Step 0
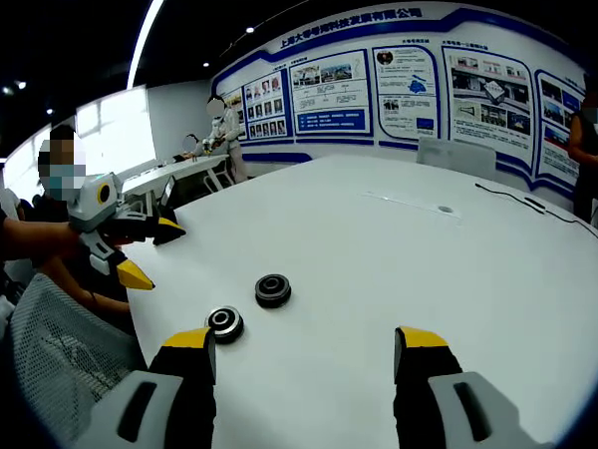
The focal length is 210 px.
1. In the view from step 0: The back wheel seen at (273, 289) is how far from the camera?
About 0.23 m.
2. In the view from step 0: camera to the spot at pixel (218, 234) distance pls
Looks like 0.41 m.
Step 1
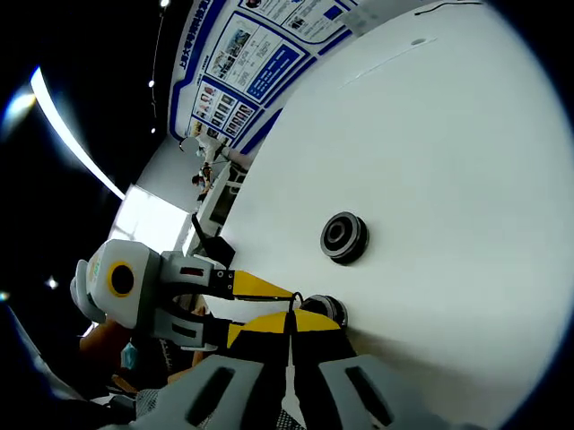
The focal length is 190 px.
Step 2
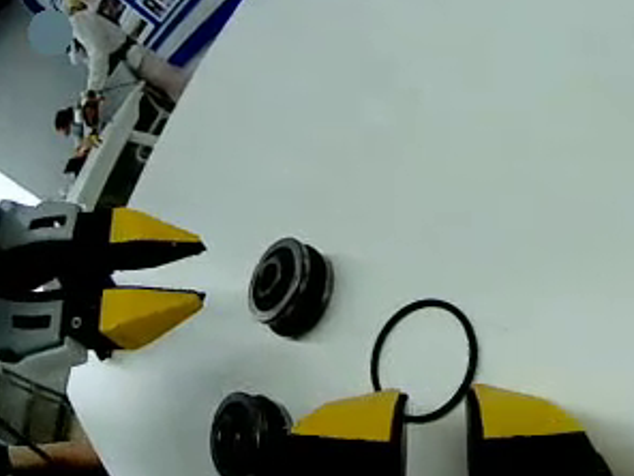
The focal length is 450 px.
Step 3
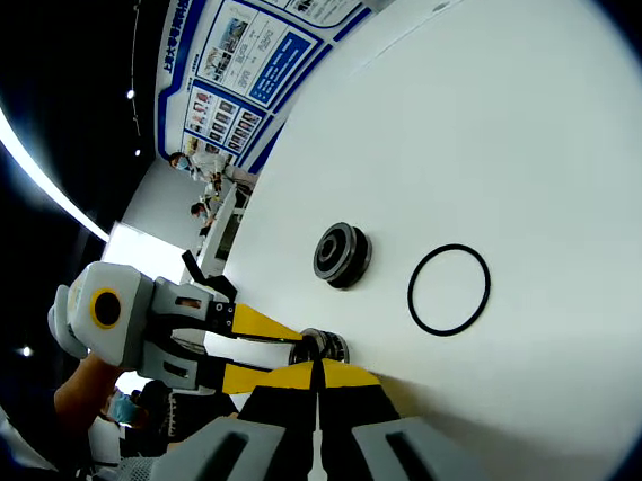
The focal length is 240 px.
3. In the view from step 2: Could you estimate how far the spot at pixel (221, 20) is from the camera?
I'd say 3.02 m.
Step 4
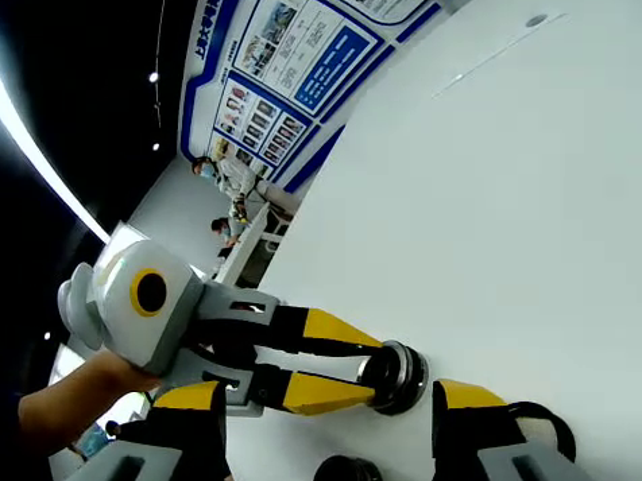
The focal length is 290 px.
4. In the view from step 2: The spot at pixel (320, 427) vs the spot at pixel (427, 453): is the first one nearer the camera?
Yes.
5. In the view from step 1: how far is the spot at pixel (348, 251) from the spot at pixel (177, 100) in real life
Around 3.77 m.
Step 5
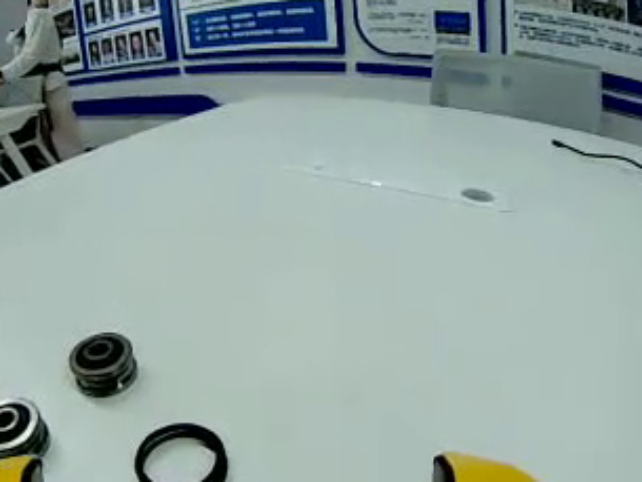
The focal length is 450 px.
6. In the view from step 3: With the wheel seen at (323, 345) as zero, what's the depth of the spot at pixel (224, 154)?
Roughly 3.23 m farther from the camera.
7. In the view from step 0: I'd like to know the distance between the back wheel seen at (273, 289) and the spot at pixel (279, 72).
About 3.13 m.
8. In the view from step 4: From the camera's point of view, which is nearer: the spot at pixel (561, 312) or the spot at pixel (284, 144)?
It looks like the spot at pixel (561, 312) is nearer.
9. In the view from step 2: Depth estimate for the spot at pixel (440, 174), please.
Depth: 0.18 m.
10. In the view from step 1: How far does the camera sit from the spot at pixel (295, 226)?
0.25 m from the camera.
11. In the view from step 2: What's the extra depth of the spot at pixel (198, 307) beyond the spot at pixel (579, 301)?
0.08 m.
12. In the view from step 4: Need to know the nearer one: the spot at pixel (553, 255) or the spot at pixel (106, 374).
The spot at pixel (553, 255), I think.
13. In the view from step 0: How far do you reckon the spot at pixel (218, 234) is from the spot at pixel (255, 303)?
Roughly 0.22 m in a straight line.
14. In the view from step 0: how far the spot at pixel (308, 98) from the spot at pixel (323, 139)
roughly 0.59 m
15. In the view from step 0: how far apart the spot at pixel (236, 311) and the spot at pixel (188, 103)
Roughly 4.53 m in a straight line.
